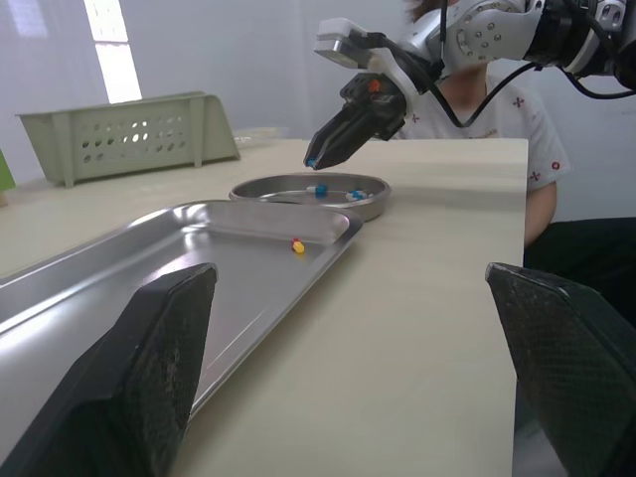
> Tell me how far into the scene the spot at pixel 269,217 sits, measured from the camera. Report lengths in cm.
36.1
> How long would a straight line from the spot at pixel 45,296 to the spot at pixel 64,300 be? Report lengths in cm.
1.3
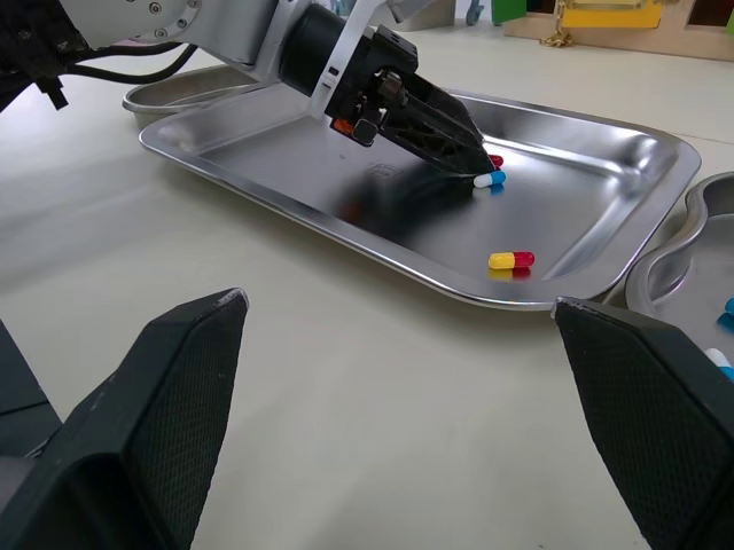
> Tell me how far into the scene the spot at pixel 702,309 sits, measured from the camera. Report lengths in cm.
17.4
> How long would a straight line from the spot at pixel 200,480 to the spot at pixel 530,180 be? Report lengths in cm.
25.9
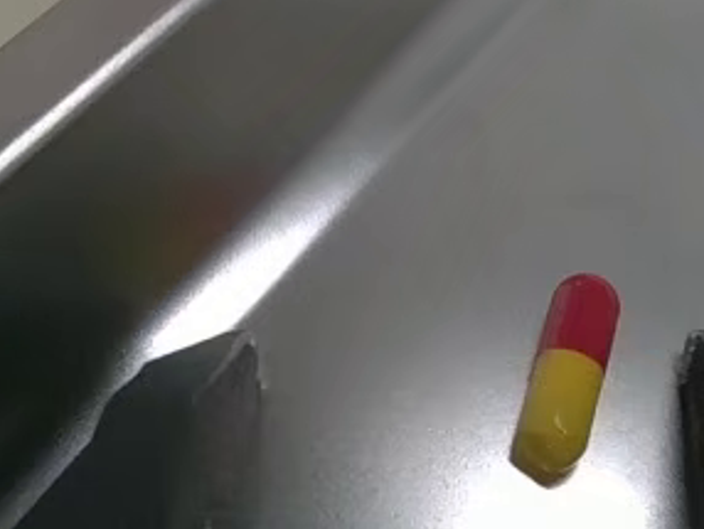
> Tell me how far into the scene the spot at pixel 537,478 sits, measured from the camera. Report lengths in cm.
10.0
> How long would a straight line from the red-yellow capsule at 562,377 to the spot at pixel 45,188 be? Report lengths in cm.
5.6
